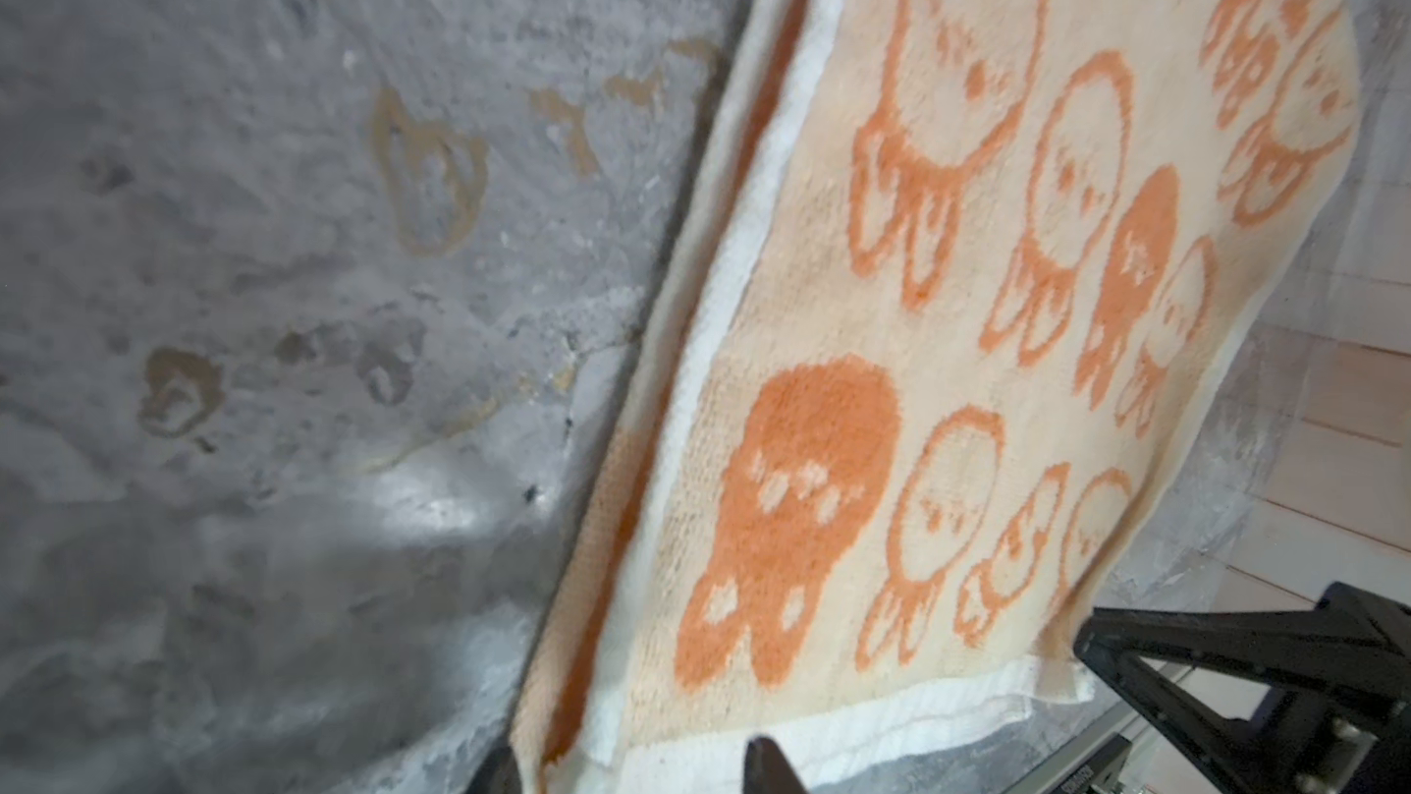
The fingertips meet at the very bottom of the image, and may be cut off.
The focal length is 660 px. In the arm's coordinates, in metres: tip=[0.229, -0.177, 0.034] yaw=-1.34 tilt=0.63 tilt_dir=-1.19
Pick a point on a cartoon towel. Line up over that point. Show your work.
Cartoon towel: at (1034, 136)
Going straight down, the gripper lands at: (552, 689)
Offset right in the image ≈ 0.115 m
Offset up in the image ≈ 0.080 m
Image right, in the arm's axes = (cos(yaw), sin(yaw)) = (cos(-1.34), sin(-1.34)) = (0.229, -0.973)
Image up, in the arm's axes = (-sin(yaw), cos(yaw)) = (0.973, 0.229)
Move = offset right × image right + offset up × image up = 0.115 × (0.229, -0.973) + 0.080 × (0.973, 0.229) = (0.104, -0.094) m
Goal = tip + move = (0.229, -0.177) + (0.104, -0.094) = (0.333, -0.271) m
Length of the move = √(0.104² + (-0.094)²) = 0.140 m
Already lined up (within 0.02 m)? 0.140 ≥ 0.02, so no
